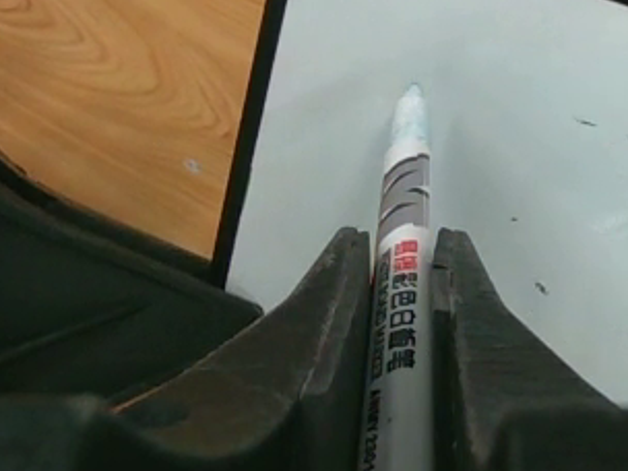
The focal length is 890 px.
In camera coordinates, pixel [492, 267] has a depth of 23.1 cm.
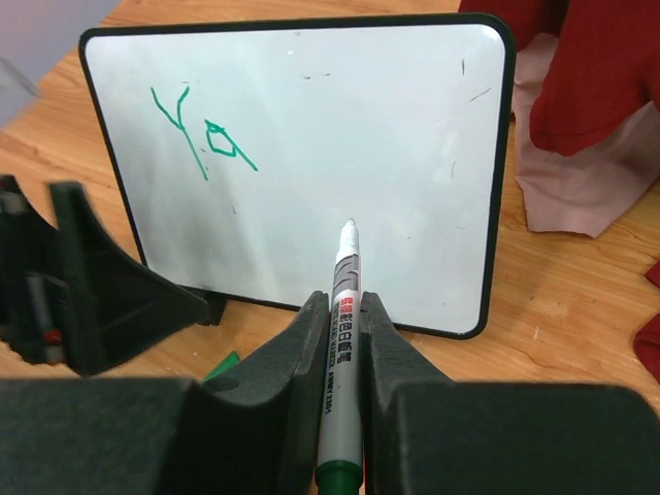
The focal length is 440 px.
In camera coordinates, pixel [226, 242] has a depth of 35.9 cm.
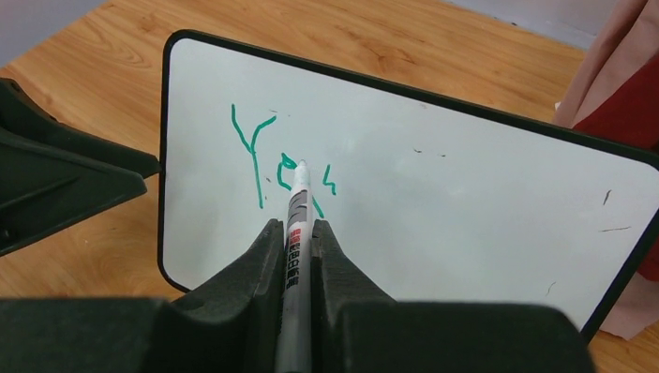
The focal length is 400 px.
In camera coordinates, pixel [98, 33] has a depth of 55.8 cm.
